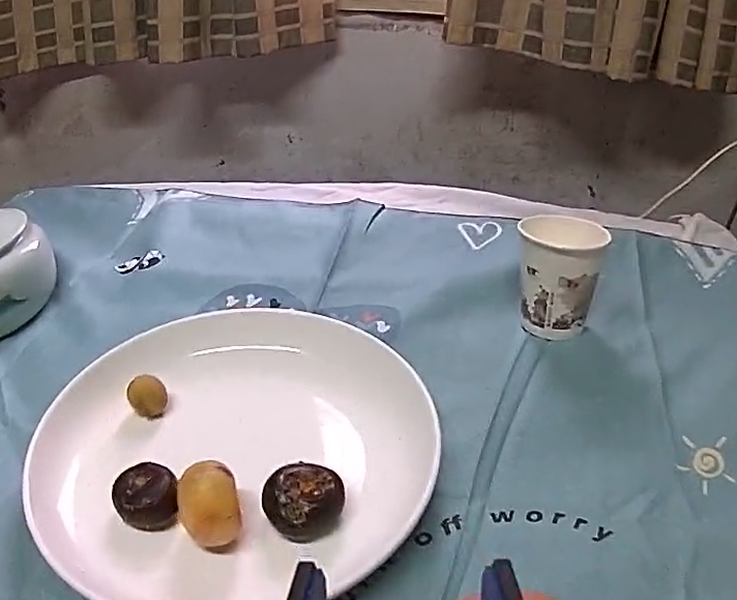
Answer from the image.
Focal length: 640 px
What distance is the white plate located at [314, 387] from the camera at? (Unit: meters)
Roughly 0.433 meters.
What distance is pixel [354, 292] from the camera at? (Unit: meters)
Roughly 0.531 meters.
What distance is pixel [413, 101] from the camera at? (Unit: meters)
Roughly 1.089 meters.
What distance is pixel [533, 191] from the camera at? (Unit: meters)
Roughly 1.143 meters.
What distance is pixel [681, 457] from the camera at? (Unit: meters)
Roughly 0.371 meters.
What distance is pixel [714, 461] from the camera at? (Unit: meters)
Roughly 0.364 meters.
